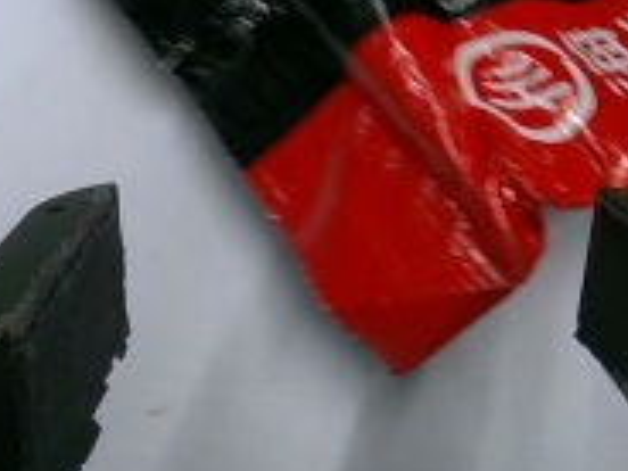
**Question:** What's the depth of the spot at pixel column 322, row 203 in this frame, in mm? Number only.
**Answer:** 128

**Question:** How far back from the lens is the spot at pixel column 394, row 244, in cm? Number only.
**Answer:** 12.2

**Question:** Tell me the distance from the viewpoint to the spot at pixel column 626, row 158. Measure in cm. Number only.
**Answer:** 13.2

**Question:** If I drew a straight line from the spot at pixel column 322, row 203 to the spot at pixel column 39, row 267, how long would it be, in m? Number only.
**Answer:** 0.061

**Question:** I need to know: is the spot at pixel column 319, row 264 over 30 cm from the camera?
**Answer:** No

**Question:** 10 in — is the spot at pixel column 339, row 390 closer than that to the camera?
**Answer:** Yes

